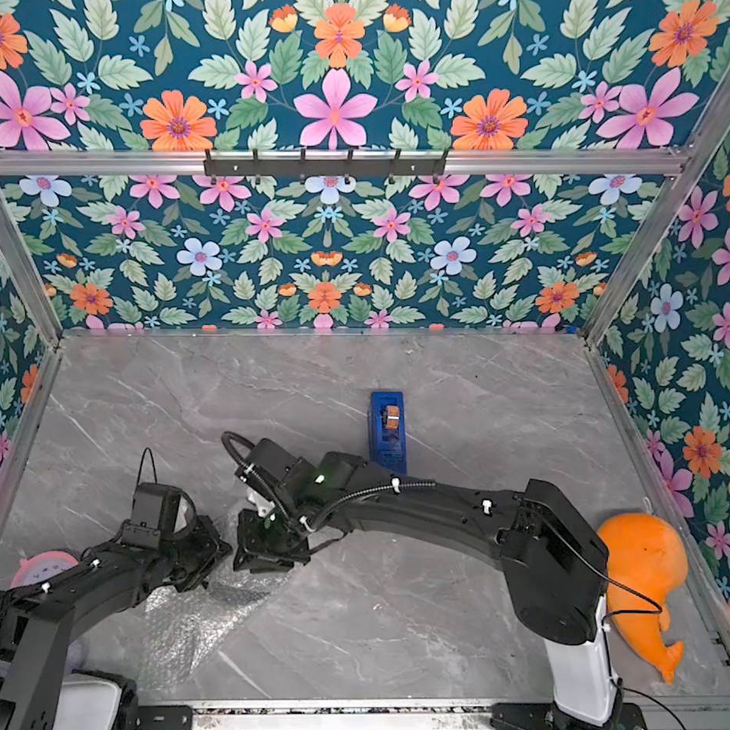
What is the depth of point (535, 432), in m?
1.07
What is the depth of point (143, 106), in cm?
88.5
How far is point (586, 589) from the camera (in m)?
0.51
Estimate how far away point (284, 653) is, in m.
0.82
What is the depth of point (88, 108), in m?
0.89
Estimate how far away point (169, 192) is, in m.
1.01
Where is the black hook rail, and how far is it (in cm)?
(303, 166), 93.6 cm
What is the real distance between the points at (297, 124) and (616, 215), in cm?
61.6
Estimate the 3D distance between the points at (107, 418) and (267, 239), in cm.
46.3
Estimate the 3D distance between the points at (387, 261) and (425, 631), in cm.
67.8
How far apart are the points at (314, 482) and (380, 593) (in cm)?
33.8
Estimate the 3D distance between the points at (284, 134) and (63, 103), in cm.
34.8
